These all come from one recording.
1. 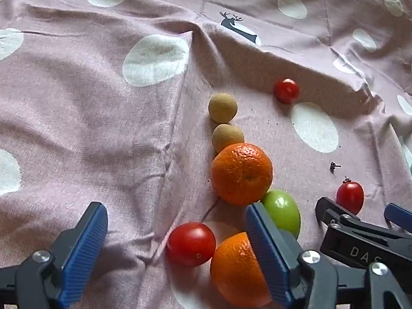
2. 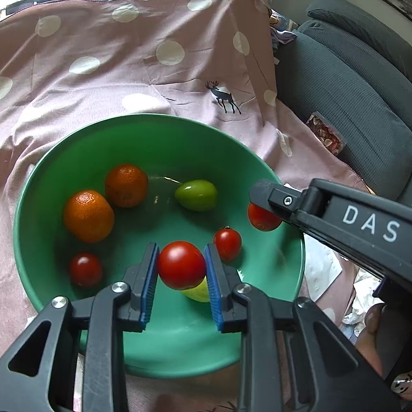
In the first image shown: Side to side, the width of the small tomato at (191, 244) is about 1.1 inches.
